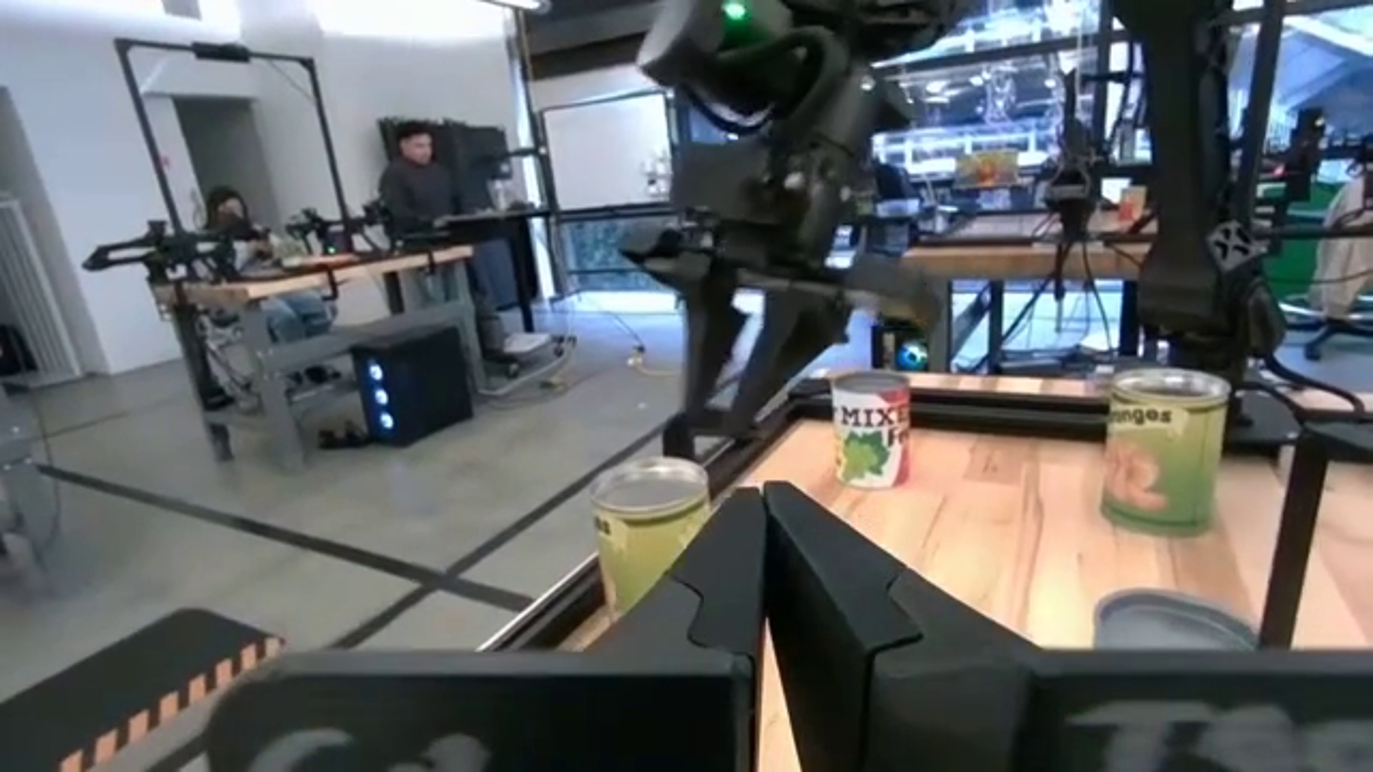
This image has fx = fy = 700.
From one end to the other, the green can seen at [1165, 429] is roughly 11cm.
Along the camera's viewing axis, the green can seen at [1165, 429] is 45cm out.
